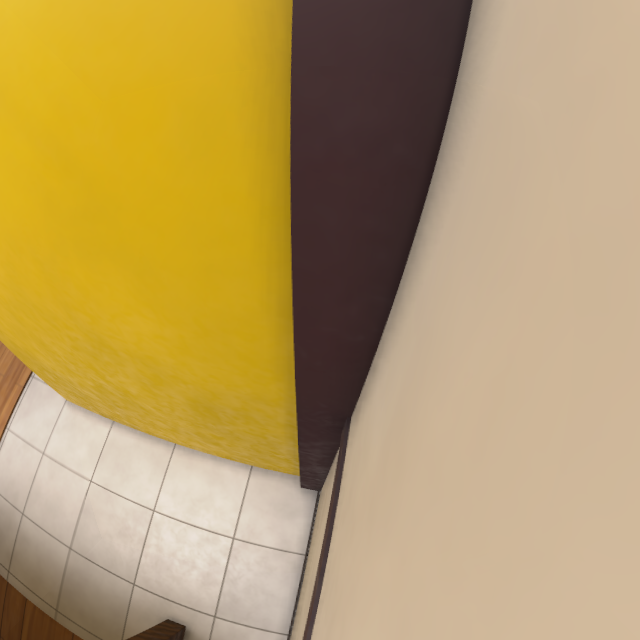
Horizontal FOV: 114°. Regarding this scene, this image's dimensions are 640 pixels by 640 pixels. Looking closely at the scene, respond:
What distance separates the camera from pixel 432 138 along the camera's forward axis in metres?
0.124

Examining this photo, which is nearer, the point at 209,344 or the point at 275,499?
the point at 209,344

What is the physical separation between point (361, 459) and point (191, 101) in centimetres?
27.1

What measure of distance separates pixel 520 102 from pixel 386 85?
0.079 metres

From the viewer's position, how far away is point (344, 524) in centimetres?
22.6

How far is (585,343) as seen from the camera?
1.25 inches

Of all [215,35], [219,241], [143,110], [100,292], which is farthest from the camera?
[100,292]

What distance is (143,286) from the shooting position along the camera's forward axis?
1.046ft

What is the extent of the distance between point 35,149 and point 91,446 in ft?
4.020

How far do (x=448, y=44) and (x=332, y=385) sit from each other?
0.299 metres

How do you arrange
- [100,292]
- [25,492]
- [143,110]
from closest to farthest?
1. [143,110]
2. [100,292]
3. [25,492]

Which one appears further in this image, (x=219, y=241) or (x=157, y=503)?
(x=157, y=503)

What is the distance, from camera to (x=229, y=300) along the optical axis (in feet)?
1.020

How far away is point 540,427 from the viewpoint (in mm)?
38

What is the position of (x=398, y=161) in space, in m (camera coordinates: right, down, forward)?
(0.037, -0.075, 0.137)

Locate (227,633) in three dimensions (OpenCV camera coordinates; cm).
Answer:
(-29.4, 99.7, 65.0)

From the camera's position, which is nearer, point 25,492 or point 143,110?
point 143,110

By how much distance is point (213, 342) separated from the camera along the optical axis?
1.258ft

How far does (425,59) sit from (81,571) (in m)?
1.481

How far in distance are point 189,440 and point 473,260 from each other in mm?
1041

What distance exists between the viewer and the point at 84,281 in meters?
0.334

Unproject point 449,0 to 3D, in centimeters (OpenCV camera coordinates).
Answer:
(4.9, -12.2, 7.3)

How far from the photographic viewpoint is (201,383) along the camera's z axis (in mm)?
500
